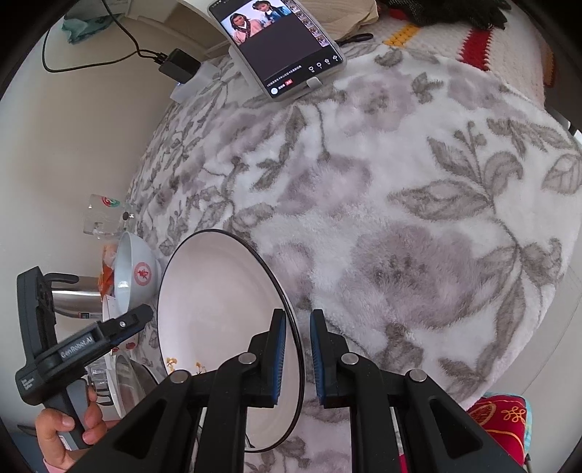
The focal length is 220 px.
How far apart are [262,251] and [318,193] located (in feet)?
0.190

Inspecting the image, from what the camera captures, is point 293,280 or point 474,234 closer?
point 474,234

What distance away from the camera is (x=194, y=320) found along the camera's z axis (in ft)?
0.564

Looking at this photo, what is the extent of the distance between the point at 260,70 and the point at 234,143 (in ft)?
0.258

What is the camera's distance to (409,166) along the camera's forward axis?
110mm

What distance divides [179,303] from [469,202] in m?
0.228

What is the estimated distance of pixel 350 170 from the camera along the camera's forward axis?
0.130 meters

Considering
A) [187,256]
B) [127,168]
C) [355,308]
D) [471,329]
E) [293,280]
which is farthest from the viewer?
[127,168]

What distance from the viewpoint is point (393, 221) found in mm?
113

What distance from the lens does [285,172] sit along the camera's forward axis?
157 mm

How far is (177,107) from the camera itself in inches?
13.49

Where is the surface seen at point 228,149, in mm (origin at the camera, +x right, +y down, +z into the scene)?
(-67, -108, 201)

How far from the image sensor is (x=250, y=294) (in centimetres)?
14.9

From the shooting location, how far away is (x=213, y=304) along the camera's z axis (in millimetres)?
165

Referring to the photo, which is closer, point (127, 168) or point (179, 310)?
point (179, 310)

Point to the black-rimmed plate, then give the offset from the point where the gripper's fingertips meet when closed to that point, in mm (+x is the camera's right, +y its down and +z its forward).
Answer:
(218, 313), offset (-60, 7, 32)

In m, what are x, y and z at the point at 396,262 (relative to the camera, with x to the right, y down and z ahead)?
(0.054, 0.003, 0.111)

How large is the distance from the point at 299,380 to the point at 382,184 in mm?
122
